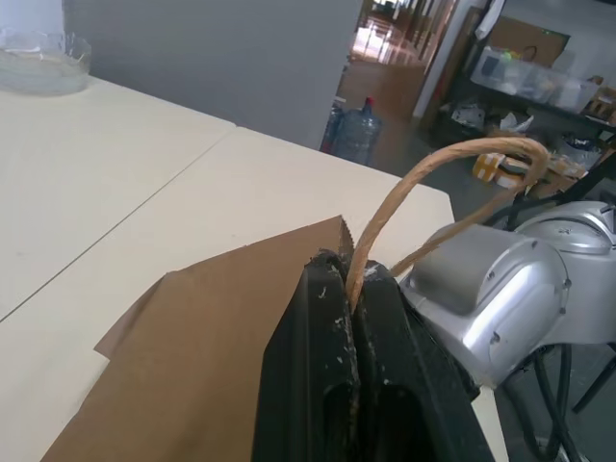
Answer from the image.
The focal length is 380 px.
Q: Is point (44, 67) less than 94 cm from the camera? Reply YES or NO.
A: YES
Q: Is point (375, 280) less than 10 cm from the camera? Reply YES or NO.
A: YES
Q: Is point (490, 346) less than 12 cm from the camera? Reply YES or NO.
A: NO
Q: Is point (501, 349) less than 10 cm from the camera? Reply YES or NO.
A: NO
